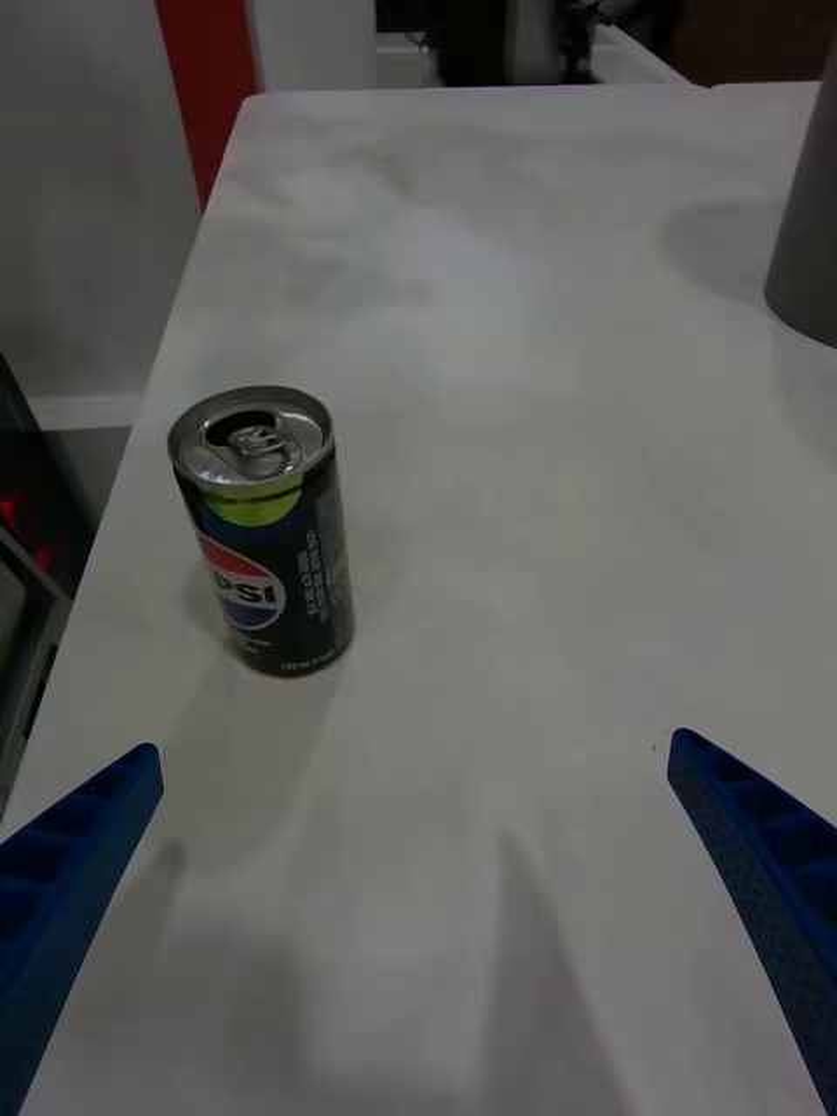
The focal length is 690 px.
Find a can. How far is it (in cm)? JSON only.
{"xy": [267, 532], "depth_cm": 21.1}
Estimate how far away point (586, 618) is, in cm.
29.3
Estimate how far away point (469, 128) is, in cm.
74.8
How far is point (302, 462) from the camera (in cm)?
20.6
